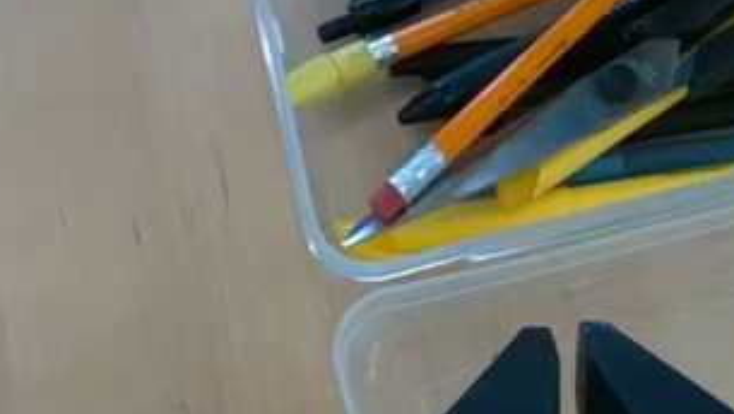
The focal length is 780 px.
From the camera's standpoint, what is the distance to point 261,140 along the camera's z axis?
21.9 cm

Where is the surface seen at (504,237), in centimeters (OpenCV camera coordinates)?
(3.7, 0.8, 20.7)

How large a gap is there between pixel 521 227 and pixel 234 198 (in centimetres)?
7.7

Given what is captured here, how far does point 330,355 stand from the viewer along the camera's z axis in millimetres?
203

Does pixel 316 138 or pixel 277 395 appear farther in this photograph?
pixel 316 138

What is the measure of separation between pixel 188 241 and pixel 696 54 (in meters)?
0.15

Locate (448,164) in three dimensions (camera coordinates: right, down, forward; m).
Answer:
(0.021, -0.010, 0.195)

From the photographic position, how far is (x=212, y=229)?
211 millimetres

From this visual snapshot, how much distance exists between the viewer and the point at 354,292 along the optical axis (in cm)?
20.7

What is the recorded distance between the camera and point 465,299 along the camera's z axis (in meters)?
0.21

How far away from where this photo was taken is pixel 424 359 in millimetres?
203

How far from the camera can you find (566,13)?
20.6 centimetres

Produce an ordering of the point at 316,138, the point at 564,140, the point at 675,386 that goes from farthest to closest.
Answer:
the point at 316,138 → the point at 564,140 → the point at 675,386

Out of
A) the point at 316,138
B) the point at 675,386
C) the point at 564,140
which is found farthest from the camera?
the point at 316,138

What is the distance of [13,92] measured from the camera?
0.720ft

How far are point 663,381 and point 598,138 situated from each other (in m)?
0.13

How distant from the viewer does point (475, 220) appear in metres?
0.20

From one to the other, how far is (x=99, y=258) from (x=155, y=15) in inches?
2.78

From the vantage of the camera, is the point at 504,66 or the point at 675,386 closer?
the point at 675,386

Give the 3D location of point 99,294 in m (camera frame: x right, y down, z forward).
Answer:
(-0.066, 0.022, 0.205)

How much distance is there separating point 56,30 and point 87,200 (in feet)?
0.17

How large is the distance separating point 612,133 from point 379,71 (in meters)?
0.07

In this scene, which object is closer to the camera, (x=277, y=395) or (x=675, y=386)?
(x=675, y=386)
